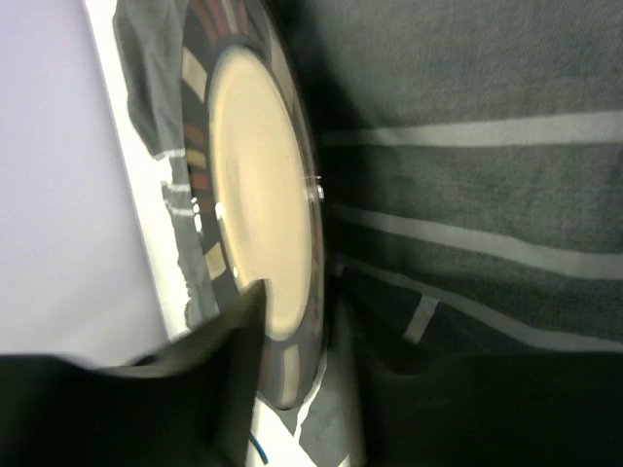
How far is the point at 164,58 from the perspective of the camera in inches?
12.05

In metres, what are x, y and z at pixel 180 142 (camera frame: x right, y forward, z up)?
(-0.116, 0.334, 0.082)

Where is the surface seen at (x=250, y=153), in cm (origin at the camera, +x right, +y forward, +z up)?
(-3.4, 20.8, 4.5)

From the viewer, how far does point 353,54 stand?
136 millimetres

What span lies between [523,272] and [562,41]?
57 mm

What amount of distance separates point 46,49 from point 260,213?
654 millimetres

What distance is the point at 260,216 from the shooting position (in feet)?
0.71

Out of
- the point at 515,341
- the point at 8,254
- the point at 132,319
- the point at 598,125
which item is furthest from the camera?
the point at 132,319

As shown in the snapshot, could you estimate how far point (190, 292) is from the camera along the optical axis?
461mm

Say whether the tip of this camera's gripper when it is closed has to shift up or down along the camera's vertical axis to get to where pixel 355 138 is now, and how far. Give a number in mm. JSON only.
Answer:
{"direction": "up", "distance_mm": 56}

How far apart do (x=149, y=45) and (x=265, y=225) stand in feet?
0.72

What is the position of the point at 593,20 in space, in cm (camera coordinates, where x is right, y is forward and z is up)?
(5.9, 8.0, 4.5)

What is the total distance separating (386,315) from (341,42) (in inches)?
4.09

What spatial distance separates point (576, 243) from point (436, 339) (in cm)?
5.5

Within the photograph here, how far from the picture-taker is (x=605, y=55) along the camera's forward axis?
7.9 centimetres

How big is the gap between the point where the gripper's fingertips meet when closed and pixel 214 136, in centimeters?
13.8

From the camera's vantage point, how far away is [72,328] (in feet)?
2.27

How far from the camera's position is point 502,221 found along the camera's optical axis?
0.11m

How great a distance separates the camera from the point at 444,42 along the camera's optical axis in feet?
0.36

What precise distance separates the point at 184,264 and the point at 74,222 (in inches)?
14.00

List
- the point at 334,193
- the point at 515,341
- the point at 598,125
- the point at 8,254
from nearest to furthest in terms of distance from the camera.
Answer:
the point at 598,125 < the point at 515,341 < the point at 334,193 < the point at 8,254

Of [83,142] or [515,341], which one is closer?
[515,341]

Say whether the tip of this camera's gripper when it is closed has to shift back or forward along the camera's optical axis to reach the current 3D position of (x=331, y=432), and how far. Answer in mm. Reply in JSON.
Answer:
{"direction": "forward", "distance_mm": 82}

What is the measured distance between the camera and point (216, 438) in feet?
0.22

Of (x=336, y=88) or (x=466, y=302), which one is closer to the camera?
(x=466, y=302)

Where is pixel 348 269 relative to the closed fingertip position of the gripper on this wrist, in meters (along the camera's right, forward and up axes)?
(0.020, 0.016, 0.005)

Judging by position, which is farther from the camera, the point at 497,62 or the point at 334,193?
the point at 334,193
